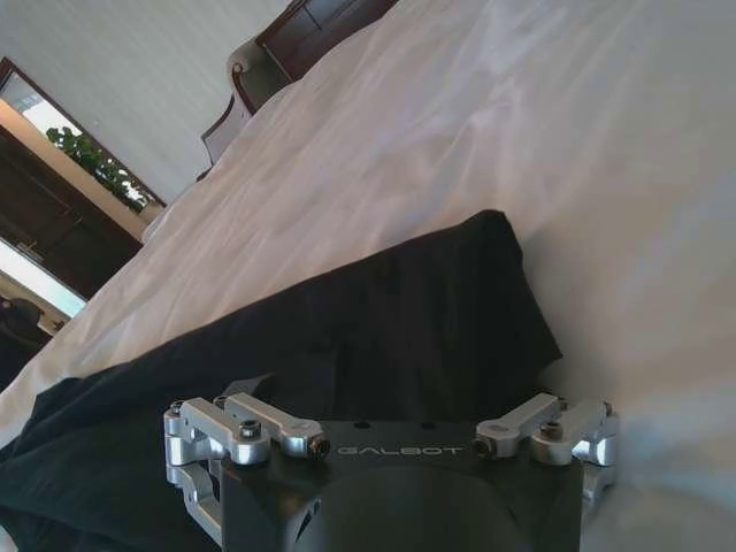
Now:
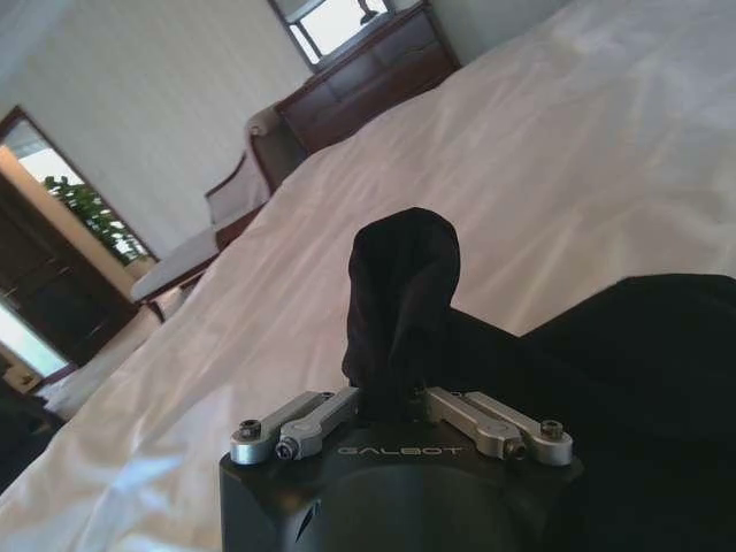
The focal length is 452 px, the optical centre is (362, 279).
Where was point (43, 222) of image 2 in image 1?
[52, 175]
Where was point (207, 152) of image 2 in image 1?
[198, 92]
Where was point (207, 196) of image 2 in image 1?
[204, 137]
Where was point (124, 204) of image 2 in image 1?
[125, 151]
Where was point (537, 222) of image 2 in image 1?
[351, 166]
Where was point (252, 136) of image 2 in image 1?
[234, 73]
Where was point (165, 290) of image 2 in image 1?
hidden
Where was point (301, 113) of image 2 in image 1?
[284, 44]
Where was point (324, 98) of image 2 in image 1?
[305, 25]
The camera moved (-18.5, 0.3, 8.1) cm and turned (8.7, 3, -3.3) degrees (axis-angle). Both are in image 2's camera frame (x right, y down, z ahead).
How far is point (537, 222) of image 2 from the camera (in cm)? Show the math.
Match in image 1: (351, 166)
Lens distortion: small
Without the rotation = (351, 166) rotated by (-8.7, -3, 3.3) degrees = (332, 235)
Parallax in x = 332 - 537 = -205 px
Pixels from centre = 332 - 362 = -30 px
Depth = (focal length * move right - pixels from centre * move ahead) / parallax = (452 * (-18.5) - (-30) * 8.1) / (-205) = (-8362 - (-243)) / (-205) = -8119 / (-205) = 39.6 cm
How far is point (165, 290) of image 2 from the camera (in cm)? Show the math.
Match in image 1: hidden, so can't triangulate
Estimated depth ≈ 355.6 cm
